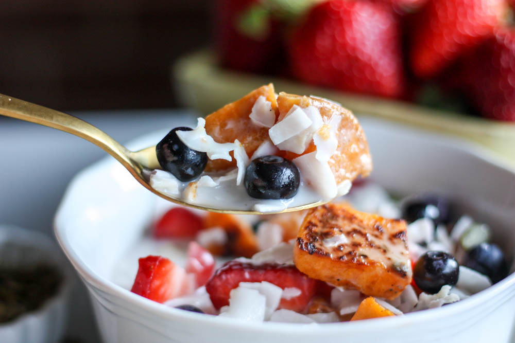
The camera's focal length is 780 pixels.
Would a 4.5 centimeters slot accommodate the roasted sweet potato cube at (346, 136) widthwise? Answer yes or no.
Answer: yes
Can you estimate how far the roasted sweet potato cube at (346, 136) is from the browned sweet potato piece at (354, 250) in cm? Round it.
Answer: 3 centimeters
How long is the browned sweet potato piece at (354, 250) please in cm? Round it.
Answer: 3 centimeters
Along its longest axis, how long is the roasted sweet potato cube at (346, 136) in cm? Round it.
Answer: 3 centimeters
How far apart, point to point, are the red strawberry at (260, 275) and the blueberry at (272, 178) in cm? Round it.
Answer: 3 centimeters
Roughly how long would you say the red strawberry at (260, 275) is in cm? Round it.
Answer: 3 centimeters
